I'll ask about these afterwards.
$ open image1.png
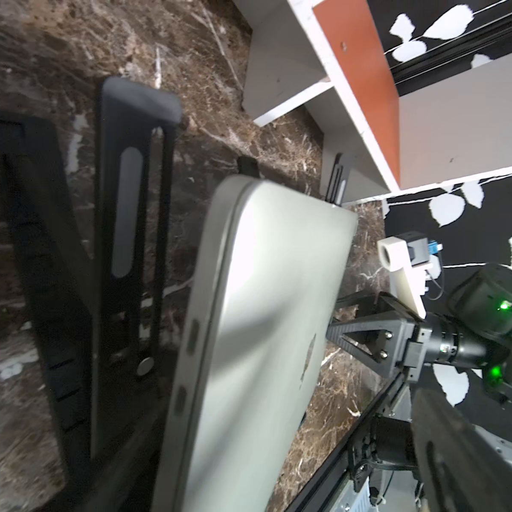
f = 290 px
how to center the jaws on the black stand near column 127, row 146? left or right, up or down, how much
0.054 meters to the left, 0.073 meters up
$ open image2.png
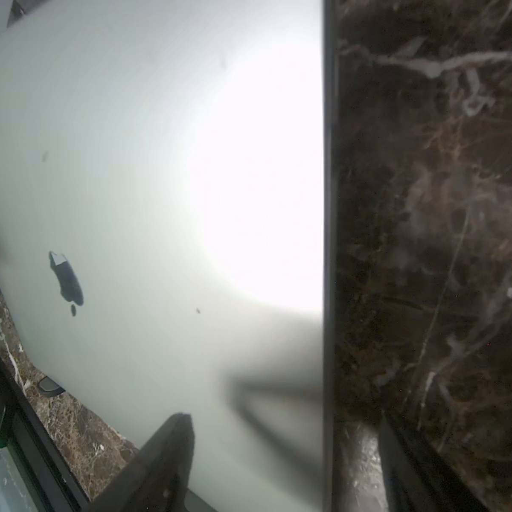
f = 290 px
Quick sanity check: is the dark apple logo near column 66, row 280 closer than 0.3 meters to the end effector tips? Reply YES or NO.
YES
